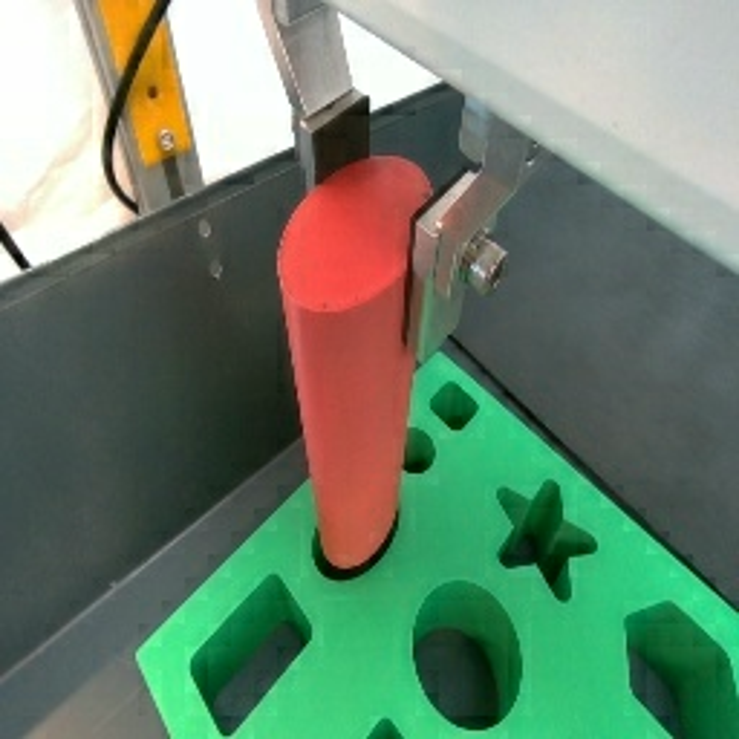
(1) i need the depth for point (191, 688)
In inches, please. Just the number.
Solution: 8.1
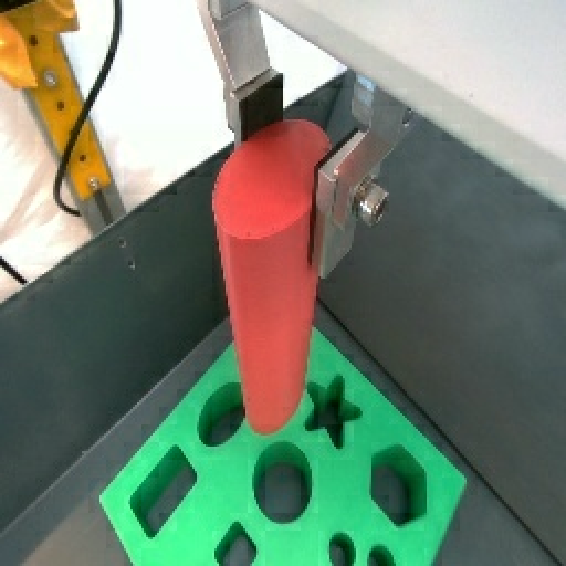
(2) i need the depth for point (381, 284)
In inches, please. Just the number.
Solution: 15.8
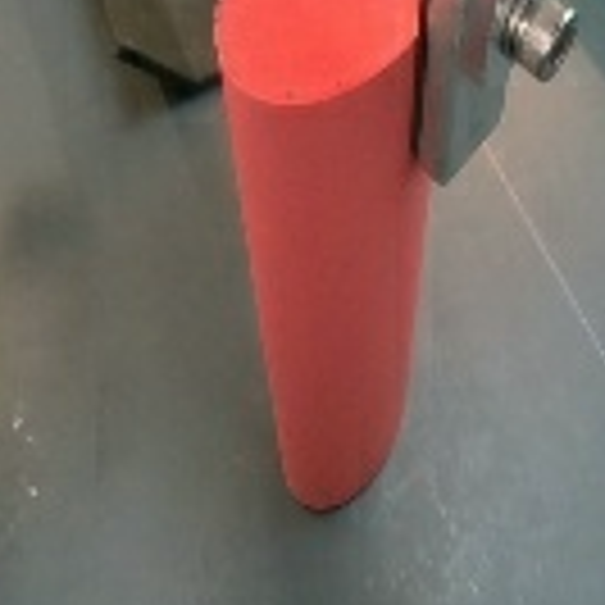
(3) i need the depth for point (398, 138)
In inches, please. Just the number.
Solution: 5.2
